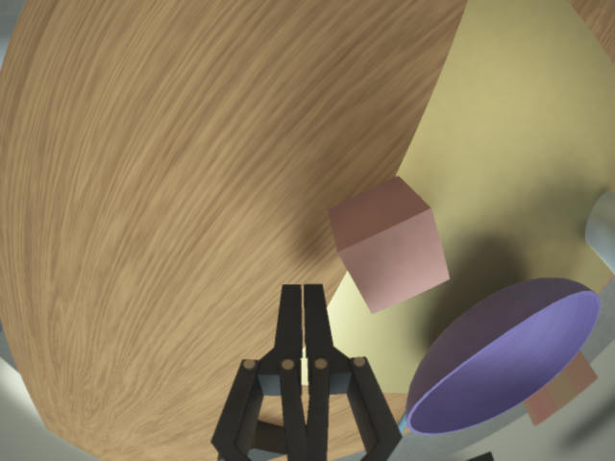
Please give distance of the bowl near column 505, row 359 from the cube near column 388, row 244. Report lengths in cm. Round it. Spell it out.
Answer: Twenty-five centimetres.
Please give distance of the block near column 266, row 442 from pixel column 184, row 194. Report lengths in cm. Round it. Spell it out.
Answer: Twenty-nine centimetres.
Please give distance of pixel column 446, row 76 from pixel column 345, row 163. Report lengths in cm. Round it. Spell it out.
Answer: Seven centimetres.
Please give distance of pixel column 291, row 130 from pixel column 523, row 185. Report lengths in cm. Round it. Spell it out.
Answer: Fifteen centimetres.
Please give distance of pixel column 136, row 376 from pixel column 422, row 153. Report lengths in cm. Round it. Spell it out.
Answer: Thirty-four centimetres.
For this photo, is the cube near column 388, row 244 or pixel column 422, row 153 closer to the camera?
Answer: The cube near column 388, row 244.
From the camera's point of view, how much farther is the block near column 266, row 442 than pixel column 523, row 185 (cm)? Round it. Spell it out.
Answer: Twelve centimetres.
